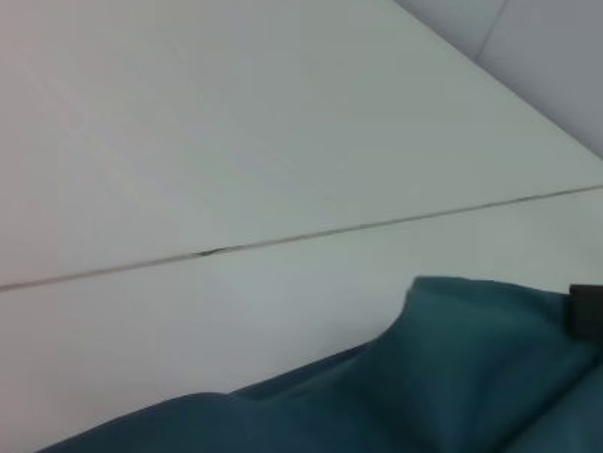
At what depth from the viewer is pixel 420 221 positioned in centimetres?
56.5

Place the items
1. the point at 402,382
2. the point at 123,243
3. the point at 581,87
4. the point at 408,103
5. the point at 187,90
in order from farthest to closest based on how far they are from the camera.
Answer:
the point at 581,87 > the point at 408,103 > the point at 187,90 > the point at 123,243 > the point at 402,382

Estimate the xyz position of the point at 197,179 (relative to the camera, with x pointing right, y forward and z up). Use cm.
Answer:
(-5.6, 50.1, 2.5)

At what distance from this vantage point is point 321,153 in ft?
1.93

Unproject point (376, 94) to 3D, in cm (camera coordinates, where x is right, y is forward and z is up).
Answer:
(5.8, 71.1, 10.2)

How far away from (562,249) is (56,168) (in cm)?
33.7

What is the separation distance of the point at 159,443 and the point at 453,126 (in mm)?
467

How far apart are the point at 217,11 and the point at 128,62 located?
15.5 centimetres

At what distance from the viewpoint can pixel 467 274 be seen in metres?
0.53

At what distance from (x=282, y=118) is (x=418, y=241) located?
0.13m

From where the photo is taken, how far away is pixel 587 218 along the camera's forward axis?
2.211 feet

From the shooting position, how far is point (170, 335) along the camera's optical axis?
1.278 feet

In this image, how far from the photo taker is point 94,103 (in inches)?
20.57

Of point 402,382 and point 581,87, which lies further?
point 581,87

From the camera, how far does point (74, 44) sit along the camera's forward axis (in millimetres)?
573

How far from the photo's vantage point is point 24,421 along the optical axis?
0.33 m

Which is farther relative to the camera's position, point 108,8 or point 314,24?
point 314,24
